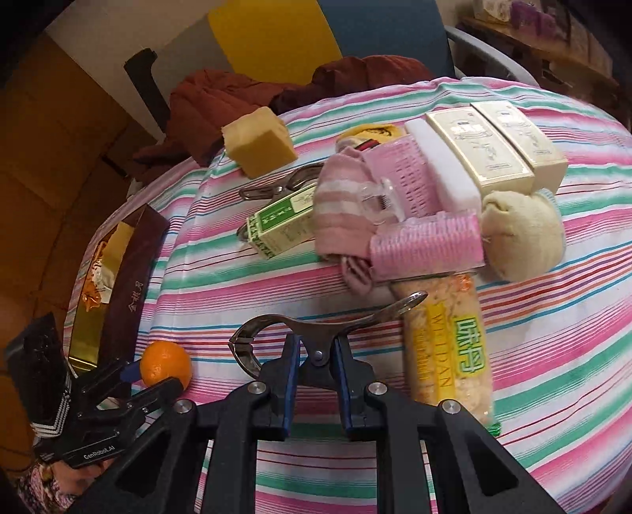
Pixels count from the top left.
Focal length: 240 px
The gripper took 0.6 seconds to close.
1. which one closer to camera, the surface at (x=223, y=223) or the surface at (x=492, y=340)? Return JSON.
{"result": "surface at (x=492, y=340)"}
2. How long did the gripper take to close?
The gripper took 0.6 seconds to close.
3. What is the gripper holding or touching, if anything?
A metal plier-like hand tool
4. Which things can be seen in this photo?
There is a black gripper, plier-like metal tools, an orange, an open dark box, a yellow block, a green and white box, pink hair rollers, a rolled pink cloth, cream boxes, a beige bundle, a clear food packet, a striped tablecloth, and a chair with brown fabric.
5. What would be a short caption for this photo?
Robot gripper above a cluttered striped tablecloth
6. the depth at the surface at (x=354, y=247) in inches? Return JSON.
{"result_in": 5.6}
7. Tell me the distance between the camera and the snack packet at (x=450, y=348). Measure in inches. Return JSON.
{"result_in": 4.5}
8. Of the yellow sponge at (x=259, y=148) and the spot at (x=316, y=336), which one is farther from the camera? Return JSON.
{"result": "yellow sponge"}
